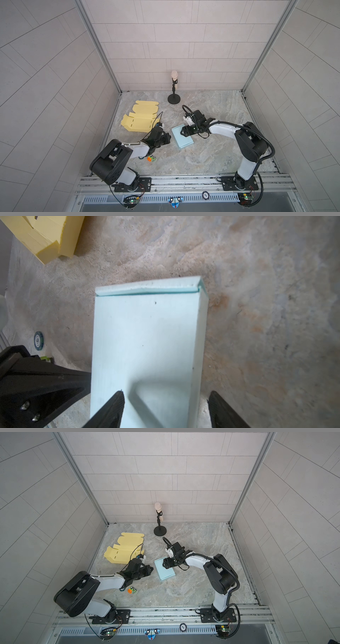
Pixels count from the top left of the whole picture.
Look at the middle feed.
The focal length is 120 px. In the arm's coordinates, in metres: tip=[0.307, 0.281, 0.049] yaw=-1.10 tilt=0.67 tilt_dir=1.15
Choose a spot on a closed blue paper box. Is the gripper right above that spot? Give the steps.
Closed blue paper box: at (145, 344)
Going straight down, the gripper lands at: (162, 398)
Offset right in the picture ≈ -0.009 m
Offset up in the picture ≈ 0.039 m
Picture right, in the arm's axes = (cos(yaw), sin(yaw)) = (cos(-1.10), sin(-1.10)) = (0.454, -0.891)
Picture up, in the arm's axes = (-sin(yaw), cos(yaw)) = (0.891, 0.454)
Move = offset right × picture right + offset up × picture up = -0.009 × (0.454, -0.891) + 0.039 × (0.891, 0.454) = (0.031, 0.026) m
New position = tip + move = (0.307, 0.281) + (0.031, 0.026) = (0.338, 0.307) m
Length of the move = √(0.031² + 0.026²) = 0.040 m
Lined up (within 0.02 m)? 0.040 ≥ 0.02, so no
